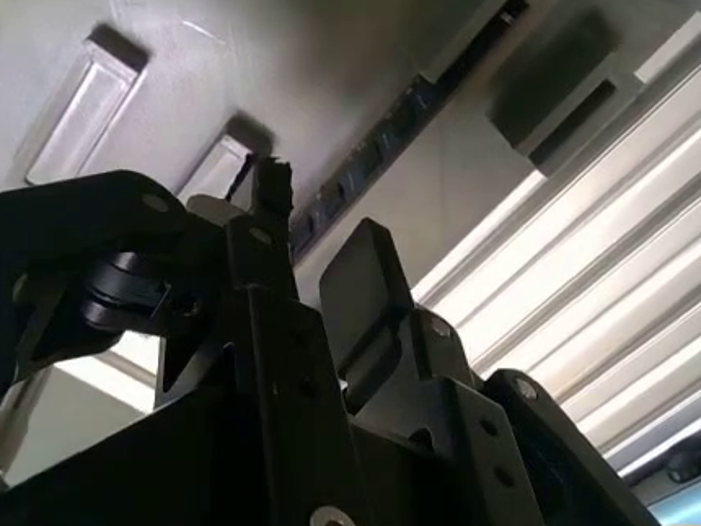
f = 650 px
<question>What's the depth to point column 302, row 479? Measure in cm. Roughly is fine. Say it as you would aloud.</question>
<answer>seven centimetres</answer>
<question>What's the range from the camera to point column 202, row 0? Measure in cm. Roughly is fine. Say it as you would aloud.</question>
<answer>eighteen centimetres</answer>
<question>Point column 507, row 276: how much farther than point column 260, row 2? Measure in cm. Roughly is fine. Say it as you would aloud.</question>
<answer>seven centimetres</answer>
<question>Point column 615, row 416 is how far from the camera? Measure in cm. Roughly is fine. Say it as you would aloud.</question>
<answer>twenty-nine centimetres</answer>
